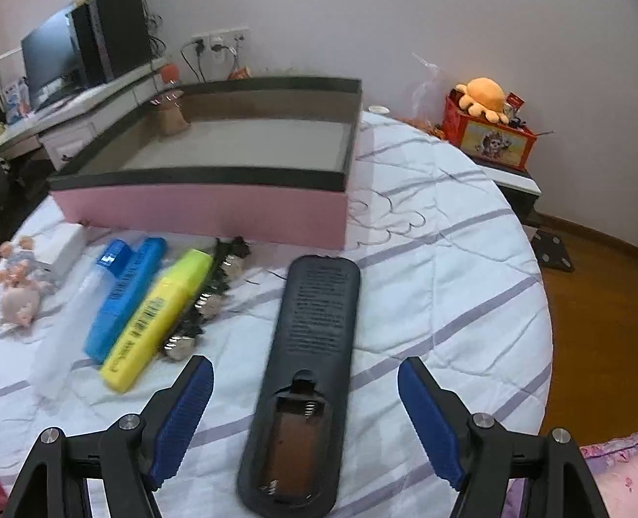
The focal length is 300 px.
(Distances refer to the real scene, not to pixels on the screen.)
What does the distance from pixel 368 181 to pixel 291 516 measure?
0.823 feet

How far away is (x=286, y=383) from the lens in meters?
0.131

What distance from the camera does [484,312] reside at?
0.170 m

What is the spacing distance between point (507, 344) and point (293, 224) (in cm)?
15.7

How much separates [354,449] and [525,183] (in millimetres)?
1106

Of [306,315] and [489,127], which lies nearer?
[306,315]

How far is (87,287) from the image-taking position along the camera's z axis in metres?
0.181

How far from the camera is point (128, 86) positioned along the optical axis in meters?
0.794

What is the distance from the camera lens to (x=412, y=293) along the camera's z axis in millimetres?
180

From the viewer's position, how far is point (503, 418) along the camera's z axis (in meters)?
0.124

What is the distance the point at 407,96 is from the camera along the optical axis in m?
1.023

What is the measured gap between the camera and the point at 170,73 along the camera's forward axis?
879mm

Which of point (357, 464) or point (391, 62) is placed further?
point (391, 62)

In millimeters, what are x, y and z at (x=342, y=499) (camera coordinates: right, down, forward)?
(12, 105, 102)

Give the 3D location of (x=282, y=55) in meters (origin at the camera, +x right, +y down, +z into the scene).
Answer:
(-0.129, -0.789, 0.965)

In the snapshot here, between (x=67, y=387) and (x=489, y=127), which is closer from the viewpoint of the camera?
(x=67, y=387)

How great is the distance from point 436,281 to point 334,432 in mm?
116

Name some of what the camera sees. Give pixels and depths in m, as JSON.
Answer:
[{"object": "face-down remote control", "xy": [309, 340], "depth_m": 0.148}, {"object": "quilted tabletop", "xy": [431, 251], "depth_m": 0.204}, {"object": "pink box", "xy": [211, 208], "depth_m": 0.196}]
